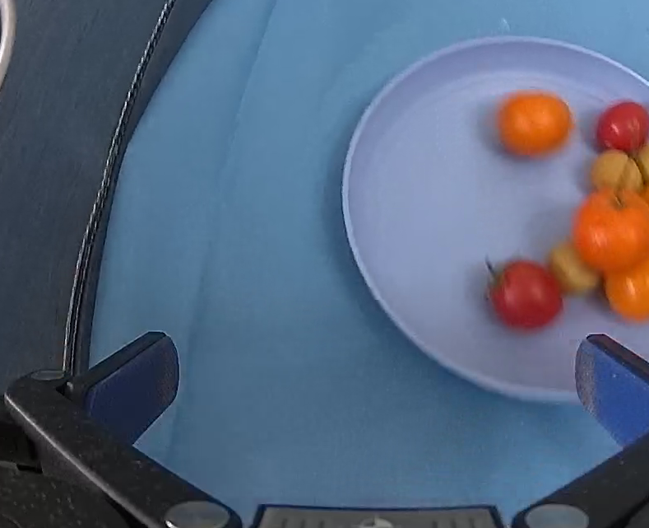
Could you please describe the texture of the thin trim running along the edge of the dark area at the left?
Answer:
It has a braided, rope-like texture.
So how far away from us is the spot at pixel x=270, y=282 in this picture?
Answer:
~28.5 centimeters
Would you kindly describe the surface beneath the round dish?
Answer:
It is a smooth blue surface that looks like cloth.
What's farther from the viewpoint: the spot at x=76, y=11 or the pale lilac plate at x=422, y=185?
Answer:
the pale lilac plate
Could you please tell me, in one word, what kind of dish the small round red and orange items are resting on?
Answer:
Plate
